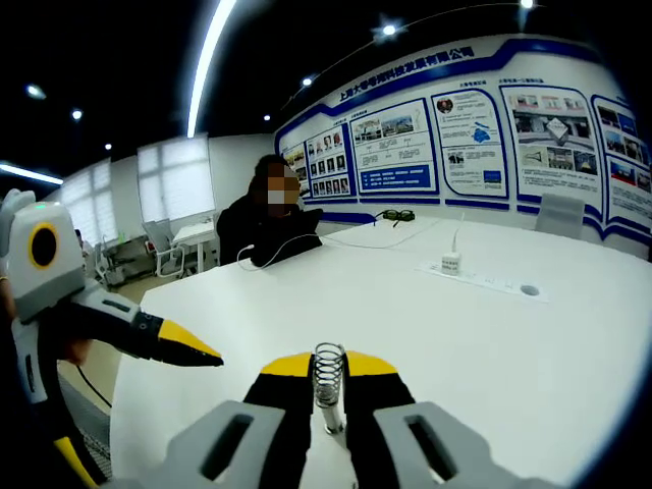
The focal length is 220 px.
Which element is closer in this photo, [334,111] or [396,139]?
[396,139]

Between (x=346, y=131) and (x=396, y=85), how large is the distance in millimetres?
1029

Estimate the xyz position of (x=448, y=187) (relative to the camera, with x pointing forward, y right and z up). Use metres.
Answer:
(1.868, 1.206, 0.648)

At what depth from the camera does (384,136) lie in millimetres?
2248

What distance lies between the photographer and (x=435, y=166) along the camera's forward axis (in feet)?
6.224

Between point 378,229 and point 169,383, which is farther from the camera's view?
point 378,229

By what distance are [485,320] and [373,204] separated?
8.757ft

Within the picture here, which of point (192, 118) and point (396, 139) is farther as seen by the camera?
point (192, 118)

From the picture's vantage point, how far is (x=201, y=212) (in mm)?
3841

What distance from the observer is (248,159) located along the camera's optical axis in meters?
4.229

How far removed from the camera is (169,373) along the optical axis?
182mm

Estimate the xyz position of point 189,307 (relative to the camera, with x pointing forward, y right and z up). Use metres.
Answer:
(0.361, -0.286, -0.113)

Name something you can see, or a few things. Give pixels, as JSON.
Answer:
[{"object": "coiled steel spring", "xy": [328, 375]}]

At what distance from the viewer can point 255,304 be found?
1.181 feet

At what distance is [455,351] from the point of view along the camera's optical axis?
189 millimetres

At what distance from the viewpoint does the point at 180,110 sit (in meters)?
2.579

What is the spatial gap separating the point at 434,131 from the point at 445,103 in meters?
0.353

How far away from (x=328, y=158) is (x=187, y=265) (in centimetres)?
252.3
